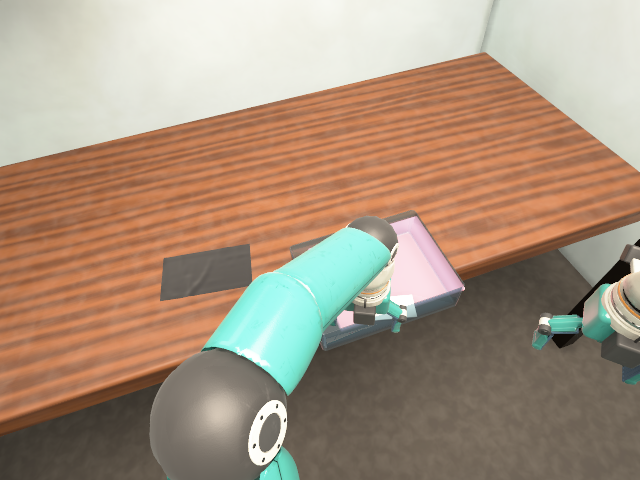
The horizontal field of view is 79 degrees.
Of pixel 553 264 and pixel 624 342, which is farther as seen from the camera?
pixel 553 264

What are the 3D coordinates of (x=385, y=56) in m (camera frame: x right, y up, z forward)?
(0.317, 0.889, 1.885)

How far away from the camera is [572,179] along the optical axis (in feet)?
3.871

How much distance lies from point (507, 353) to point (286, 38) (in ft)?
5.319

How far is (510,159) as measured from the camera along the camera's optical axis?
1.250 m

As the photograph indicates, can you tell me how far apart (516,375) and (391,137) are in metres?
1.064

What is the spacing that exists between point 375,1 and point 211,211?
47.40 inches

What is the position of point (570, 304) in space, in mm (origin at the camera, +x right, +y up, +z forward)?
(1113, -287, 1729)

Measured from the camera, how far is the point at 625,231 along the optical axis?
1.538 meters

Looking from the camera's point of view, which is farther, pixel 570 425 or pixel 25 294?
pixel 570 425

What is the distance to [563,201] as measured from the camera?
3.700ft

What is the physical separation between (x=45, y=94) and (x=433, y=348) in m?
1.871

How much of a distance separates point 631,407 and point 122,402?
1.969 metres

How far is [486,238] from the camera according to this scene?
3.482 feet

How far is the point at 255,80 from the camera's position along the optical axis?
176.4 centimetres

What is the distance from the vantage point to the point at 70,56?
146.2cm

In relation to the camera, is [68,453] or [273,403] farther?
[68,453]

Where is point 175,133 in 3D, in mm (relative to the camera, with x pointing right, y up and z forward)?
(-534, 393, 1437)

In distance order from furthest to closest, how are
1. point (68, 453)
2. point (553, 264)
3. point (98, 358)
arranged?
point (553, 264), point (68, 453), point (98, 358)

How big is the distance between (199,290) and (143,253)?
22.5 cm

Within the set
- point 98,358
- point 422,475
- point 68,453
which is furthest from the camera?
point 68,453

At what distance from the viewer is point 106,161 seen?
1.359 meters

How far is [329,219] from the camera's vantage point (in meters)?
1.136
